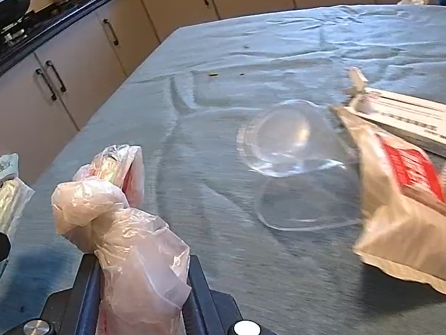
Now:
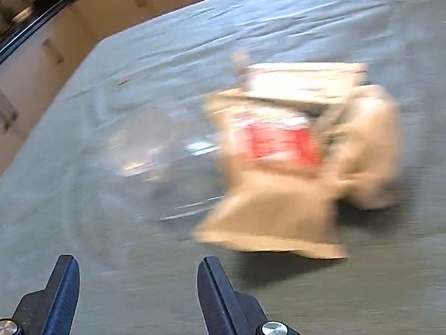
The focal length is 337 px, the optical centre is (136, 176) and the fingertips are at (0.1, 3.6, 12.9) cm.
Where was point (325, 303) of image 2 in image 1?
out of view
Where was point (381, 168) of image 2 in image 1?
out of view
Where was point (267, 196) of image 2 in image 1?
[413, 225]
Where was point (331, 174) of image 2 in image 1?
out of view
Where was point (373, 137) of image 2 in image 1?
out of view
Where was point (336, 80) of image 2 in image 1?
[445, 121]
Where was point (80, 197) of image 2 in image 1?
[169, 188]
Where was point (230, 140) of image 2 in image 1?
[374, 160]
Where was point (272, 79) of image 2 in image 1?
[388, 107]
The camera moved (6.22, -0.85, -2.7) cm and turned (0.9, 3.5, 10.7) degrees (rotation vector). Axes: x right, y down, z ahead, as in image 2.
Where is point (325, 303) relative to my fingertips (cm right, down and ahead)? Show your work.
Match in image 1: out of view, so can't triangulate
Depth by eye ≈ 13.4 cm
Right of the camera ≈ 9.0 cm
Down from the camera ≈ 6.1 cm
From the fingertips = (right, down, depth) - fingertips = (9.0, 6.1, 13.4) - (0.1, 3.6, 12.9) = (8.9, 2.5, 0.5) cm
Between the fingers? no
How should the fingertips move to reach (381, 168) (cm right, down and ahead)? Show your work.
Match in image 1: out of view, so can't triangulate
Depth by eye ≈ 12.6 cm
Right of the camera ≈ 11.4 cm
Down from the camera ≈ -0.3 cm
From the fingertips = (right, down, depth) - fingertips = (11.4, -0.3, 12.6) - (0.1, 3.6, 12.9) = (11.3, -3.9, -0.3) cm
Between the fingers? no
